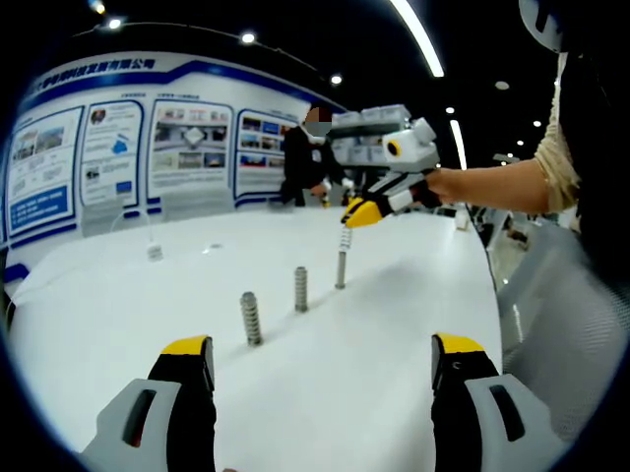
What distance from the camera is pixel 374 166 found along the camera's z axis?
252.5 centimetres

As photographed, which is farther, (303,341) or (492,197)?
(492,197)

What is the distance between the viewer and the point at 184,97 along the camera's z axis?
1.426 meters

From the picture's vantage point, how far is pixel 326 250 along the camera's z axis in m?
0.505

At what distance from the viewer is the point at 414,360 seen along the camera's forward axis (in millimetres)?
164

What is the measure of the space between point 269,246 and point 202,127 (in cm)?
199.0

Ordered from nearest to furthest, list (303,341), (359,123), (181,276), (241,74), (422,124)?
(303,341)
(422,124)
(181,276)
(241,74)
(359,123)

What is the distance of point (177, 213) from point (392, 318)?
105.7 centimetres

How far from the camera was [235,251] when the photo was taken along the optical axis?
1.526 feet

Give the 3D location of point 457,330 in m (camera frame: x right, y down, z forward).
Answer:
(0.171, 0.111, 0.198)

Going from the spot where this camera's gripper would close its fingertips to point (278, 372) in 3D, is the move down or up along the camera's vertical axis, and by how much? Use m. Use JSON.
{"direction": "down", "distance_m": 0.057}

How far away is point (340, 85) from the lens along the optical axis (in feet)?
9.984

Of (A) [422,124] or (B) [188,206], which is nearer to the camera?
(A) [422,124]

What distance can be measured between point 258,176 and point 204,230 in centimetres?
189.1

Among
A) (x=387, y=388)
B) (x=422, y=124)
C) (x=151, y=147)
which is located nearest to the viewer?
(x=387, y=388)

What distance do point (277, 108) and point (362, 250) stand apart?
2578 millimetres

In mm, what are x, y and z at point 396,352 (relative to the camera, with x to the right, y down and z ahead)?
(78, 113, 178)

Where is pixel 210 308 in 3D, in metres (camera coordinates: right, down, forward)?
(-0.142, 0.089, 0.237)

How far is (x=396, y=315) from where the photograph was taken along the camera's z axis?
0.244 m

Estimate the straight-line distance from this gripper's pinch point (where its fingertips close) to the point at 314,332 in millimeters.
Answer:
105

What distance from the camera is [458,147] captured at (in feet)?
13.425

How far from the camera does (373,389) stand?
135 mm

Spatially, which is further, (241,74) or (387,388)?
(241,74)

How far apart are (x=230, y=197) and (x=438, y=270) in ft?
3.595

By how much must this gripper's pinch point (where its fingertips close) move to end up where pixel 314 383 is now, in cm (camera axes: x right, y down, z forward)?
(-0.7, 6.1, 2.8)

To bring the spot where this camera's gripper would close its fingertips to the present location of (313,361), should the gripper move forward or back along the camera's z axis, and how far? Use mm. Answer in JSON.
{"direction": "forward", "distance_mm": 55}

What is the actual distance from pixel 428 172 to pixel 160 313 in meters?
0.416
